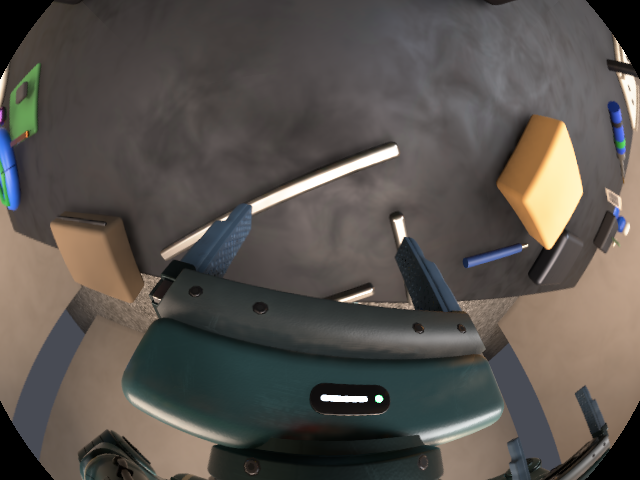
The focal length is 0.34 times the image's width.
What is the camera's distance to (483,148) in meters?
0.19

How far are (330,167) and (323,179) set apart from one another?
13mm

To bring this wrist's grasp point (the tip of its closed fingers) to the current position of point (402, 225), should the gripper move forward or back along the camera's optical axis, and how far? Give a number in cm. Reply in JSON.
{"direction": "forward", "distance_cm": 6.5}

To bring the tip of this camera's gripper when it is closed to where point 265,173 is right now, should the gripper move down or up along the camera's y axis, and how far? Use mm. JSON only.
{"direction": "up", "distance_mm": 59}

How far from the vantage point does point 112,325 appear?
4.546 feet

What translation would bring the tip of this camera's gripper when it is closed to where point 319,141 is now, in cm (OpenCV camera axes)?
(-0.6, -8.5, 3.1)

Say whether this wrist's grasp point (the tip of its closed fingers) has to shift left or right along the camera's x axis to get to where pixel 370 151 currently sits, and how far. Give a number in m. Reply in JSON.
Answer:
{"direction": "right", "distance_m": 0.039}

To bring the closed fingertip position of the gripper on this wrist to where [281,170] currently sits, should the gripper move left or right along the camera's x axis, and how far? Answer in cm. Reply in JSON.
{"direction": "left", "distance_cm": 4.2}

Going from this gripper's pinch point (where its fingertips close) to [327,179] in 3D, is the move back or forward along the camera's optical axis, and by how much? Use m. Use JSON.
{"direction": "forward", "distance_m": 0.036}

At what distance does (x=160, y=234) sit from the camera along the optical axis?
22.2cm

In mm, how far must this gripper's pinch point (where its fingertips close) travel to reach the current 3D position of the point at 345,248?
100

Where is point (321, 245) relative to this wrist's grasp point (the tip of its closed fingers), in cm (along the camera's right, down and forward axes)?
(-0.4, 1.2, 9.2)

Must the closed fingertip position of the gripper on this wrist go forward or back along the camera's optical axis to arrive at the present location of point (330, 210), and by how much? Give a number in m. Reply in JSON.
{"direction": "forward", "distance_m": 0.069}

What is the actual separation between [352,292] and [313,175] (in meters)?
0.16

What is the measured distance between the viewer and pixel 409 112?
0.17 metres

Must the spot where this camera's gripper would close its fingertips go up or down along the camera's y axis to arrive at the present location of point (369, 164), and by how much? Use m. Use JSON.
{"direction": "up", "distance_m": 0.062}

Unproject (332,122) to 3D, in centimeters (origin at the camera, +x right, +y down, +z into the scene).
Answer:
(1.1, -10.6, 17.4)

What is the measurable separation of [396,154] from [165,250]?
0.914 ft

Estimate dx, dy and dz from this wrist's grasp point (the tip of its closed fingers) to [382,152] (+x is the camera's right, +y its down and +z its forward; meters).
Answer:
(0.050, -0.073, 0.024)

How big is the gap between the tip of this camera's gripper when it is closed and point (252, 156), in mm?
106
